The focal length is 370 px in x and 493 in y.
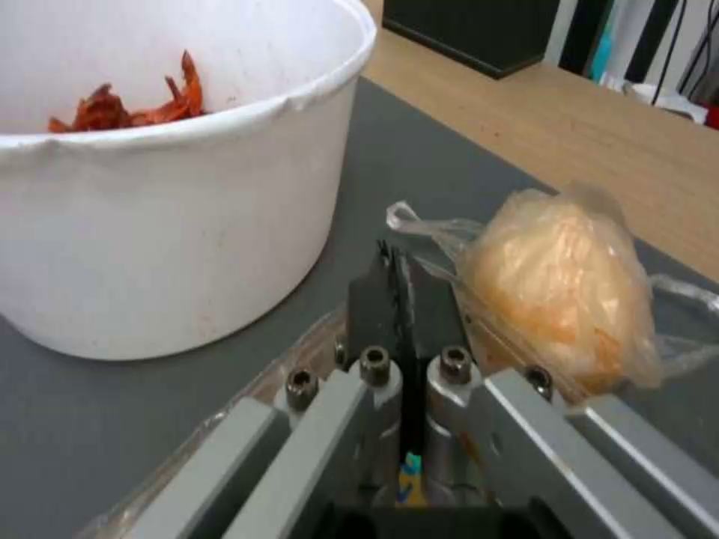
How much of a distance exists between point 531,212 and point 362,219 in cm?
11.3

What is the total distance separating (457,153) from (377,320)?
9.26 inches

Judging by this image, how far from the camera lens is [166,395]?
0.171 meters

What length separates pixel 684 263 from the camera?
0.818 feet

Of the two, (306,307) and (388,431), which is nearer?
(388,431)

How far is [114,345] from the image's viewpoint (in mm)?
165

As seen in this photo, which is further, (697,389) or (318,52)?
(318,52)

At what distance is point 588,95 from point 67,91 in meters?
0.508

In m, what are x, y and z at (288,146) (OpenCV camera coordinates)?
(-0.029, -0.037, 0.149)

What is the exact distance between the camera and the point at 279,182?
15.5 cm

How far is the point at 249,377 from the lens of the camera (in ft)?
0.587

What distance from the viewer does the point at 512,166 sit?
1.016 ft

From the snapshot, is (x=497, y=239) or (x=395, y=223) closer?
(x=497, y=239)

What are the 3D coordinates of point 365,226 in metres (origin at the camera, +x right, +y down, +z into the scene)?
(0.003, -0.020, 0.248)

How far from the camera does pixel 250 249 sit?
0.164 m

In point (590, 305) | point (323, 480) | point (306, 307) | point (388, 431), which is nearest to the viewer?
point (323, 480)

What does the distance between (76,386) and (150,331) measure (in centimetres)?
4.6

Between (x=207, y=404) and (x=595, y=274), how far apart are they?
0.596 feet

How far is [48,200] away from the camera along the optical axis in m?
0.116

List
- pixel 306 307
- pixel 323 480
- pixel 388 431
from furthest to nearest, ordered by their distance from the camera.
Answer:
pixel 306 307, pixel 388 431, pixel 323 480

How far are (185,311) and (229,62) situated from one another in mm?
190

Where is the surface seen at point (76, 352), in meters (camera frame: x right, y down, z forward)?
(-0.132, 0.030, 0.168)

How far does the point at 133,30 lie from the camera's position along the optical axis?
0.886 feet
